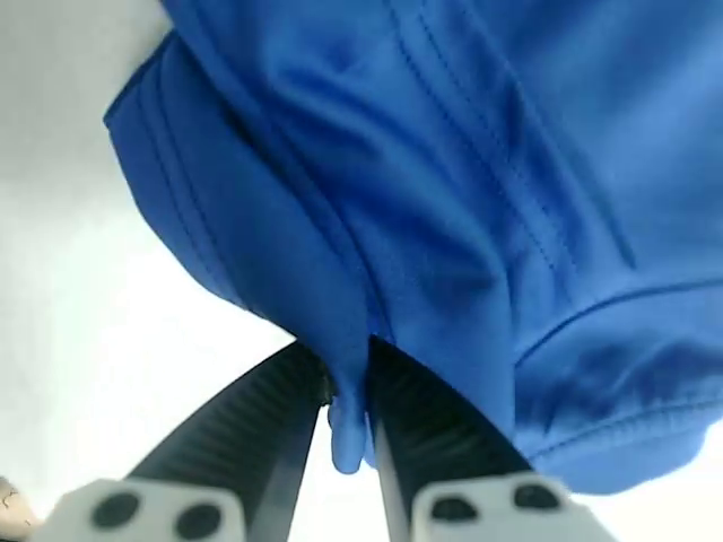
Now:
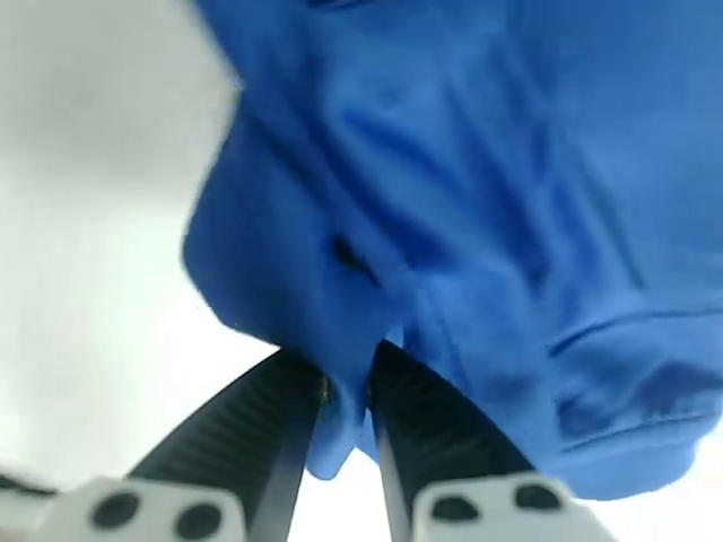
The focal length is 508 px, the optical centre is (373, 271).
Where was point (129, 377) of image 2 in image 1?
[47, 330]
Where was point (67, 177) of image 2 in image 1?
out of view
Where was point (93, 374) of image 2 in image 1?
[6, 324]
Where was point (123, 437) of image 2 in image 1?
[40, 399]
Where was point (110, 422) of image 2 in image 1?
[25, 381]
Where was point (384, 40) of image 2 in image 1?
out of view
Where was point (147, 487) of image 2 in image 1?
on the gripper
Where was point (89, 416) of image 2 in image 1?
[2, 372]
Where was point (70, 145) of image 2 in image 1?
out of view
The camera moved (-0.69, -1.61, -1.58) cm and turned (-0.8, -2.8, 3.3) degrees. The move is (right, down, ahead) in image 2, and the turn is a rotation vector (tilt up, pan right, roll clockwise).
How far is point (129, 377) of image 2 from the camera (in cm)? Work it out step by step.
Same point in image 1: (47, 330)
Lens distortion: small
Corrected for the turn = (47, 330) rotated by (0.8, 2.8, -3.3) degrees = (85, 339)
Parallax in x = 85 - 129 = -44 px
Pixels from centre = 85 - 373 = -288 px
Depth = (focal length * move right - pixels from centre * move ahead) / parallax = (508 * (-0.69) - (-288) * (-1.58)) / (-44) = (-350.52 - 455.04) / (-44) = -805.56 / (-44) = 18.3 cm
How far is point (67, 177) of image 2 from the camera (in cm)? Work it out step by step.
Same point in image 1: out of view, so can't triangulate
Depth by eye ≈ 15.2 cm
